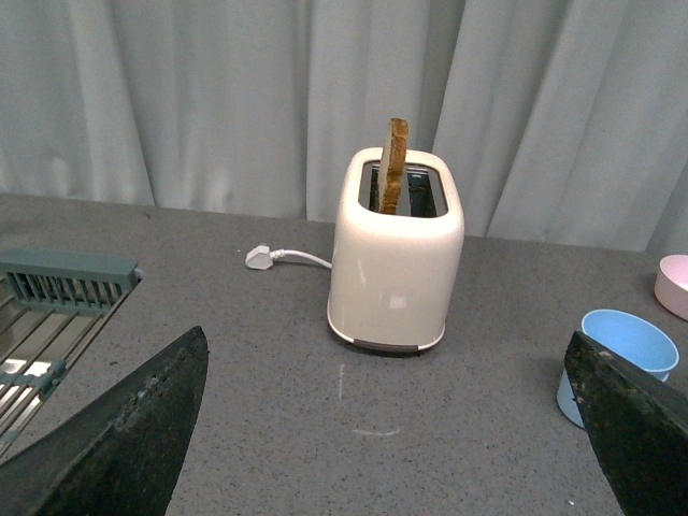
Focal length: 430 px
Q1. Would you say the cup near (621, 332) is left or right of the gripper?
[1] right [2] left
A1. 1

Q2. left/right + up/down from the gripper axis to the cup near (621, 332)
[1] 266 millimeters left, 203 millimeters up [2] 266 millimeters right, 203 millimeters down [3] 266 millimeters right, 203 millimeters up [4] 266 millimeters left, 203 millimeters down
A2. 2

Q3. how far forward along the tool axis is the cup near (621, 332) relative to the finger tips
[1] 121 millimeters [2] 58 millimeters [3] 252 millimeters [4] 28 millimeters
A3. 3

